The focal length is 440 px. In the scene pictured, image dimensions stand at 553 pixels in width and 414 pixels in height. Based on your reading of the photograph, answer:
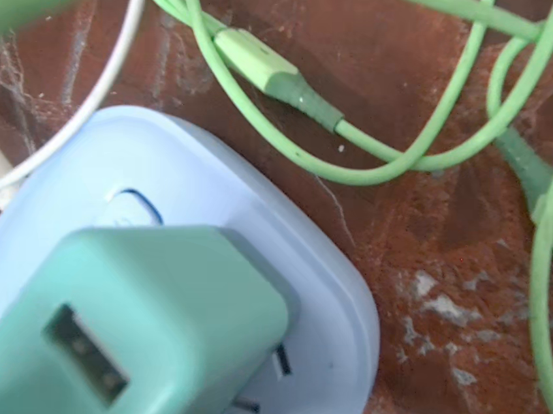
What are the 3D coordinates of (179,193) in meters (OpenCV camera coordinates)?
(-0.022, -0.003, 0.107)

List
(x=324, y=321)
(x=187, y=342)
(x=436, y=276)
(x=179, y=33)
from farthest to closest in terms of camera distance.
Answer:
(x=179, y=33), (x=436, y=276), (x=324, y=321), (x=187, y=342)

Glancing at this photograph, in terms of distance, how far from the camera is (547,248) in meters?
0.087

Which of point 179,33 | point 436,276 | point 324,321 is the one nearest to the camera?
point 324,321

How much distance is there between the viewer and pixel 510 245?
11.2cm

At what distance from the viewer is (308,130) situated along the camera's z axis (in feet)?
0.422

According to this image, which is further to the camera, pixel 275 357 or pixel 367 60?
pixel 367 60

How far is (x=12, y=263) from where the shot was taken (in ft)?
0.396

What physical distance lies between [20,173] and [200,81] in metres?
0.063

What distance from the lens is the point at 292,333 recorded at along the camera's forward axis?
3.86 inches

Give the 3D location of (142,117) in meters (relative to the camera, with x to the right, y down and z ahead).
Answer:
(-0.031, -0.020, 0.111)

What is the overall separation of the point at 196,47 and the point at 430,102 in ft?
0.239

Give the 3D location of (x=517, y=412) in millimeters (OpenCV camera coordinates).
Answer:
(64, 51, 111)

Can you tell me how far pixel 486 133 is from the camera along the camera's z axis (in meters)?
0.096

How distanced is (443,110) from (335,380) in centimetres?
6.6

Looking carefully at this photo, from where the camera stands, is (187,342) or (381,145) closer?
(187,342)

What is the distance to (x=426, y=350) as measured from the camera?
118mm

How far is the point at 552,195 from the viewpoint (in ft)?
0.297

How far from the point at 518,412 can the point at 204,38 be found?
0.128 metres

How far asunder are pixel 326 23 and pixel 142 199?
69 millimetres

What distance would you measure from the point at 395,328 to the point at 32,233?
0.316 feet

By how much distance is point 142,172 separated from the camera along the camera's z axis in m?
0.110

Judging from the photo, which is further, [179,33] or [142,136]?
[179,33]
